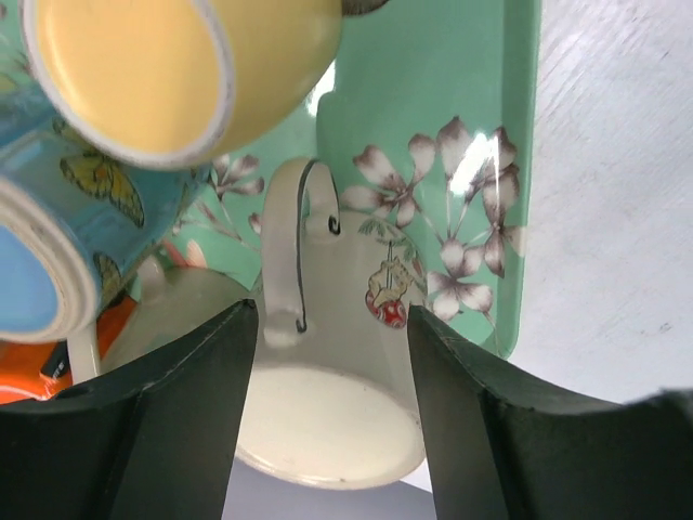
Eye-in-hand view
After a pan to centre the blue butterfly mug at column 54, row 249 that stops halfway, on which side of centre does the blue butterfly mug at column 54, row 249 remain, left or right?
left

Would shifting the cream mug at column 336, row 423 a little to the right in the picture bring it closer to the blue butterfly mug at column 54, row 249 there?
no

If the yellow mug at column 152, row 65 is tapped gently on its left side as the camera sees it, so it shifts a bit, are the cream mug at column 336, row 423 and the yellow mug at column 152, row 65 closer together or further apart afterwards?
closer together

